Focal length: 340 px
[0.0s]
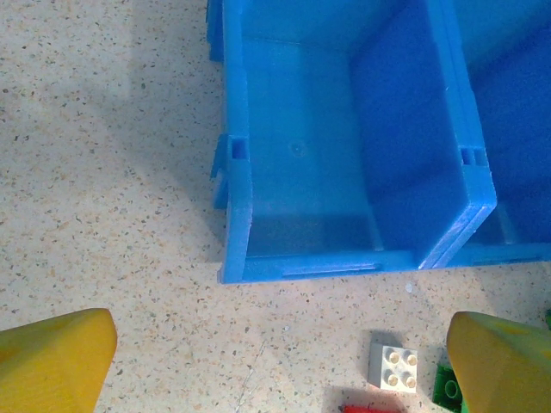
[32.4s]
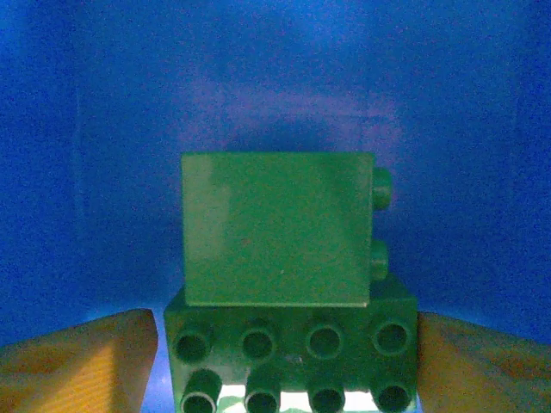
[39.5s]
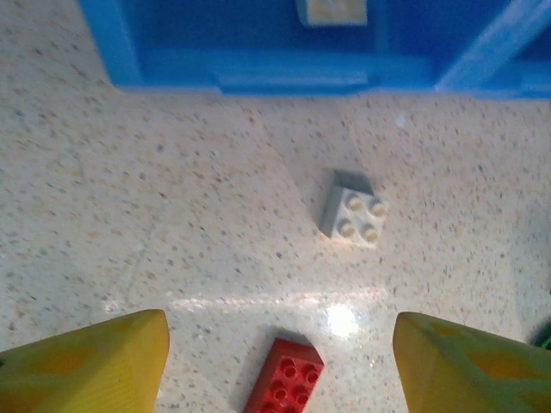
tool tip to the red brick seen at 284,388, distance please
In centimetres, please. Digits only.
14.3
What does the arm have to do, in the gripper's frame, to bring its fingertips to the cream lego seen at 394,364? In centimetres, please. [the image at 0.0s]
8.9 to the right / 15.4 down / 10.9 forward
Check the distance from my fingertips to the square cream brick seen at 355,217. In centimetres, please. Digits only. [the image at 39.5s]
11.9
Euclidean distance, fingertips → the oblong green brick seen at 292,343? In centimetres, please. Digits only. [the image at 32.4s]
1.2
